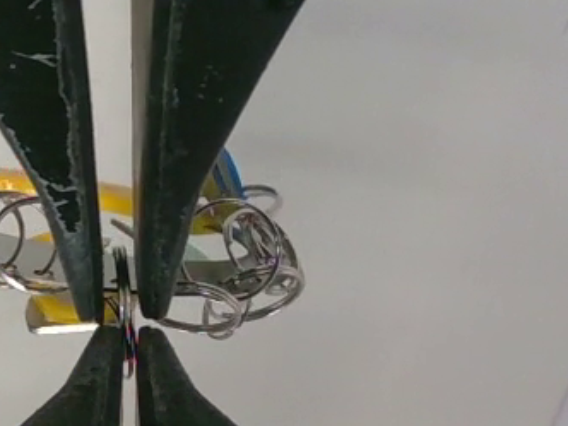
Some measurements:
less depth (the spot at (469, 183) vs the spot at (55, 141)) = the spot at (55, 141)
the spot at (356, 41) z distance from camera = 51 cm
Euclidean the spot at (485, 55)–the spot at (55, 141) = 51 cm
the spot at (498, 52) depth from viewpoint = 57 cm
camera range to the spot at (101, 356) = 12 cm
